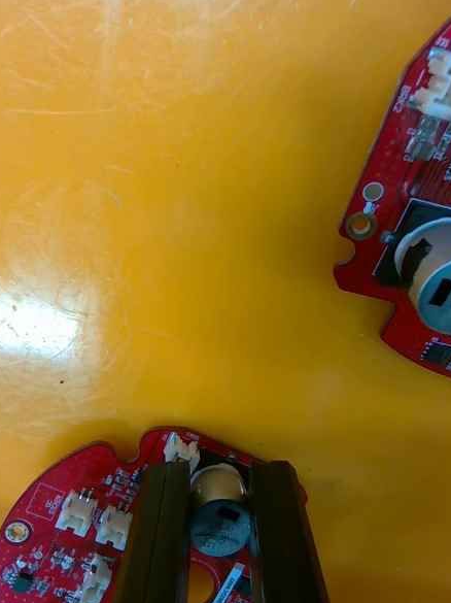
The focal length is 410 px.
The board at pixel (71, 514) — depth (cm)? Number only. 10.6
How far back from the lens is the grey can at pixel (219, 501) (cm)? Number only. 9.3
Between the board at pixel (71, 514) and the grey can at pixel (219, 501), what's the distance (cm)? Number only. 4.2
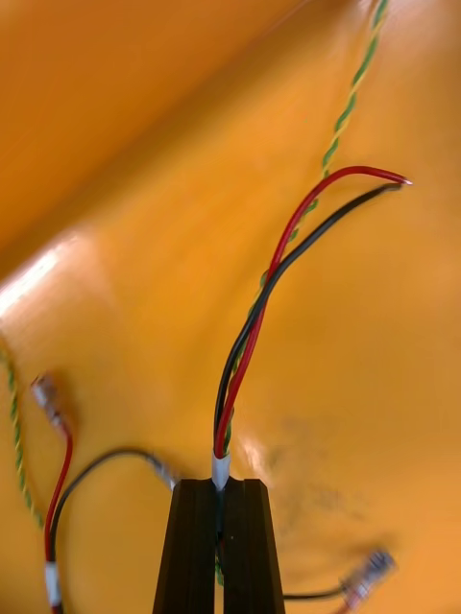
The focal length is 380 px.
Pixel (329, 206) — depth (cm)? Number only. 10.5
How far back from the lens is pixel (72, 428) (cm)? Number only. 12.9
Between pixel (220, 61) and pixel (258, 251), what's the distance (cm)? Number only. 4.8
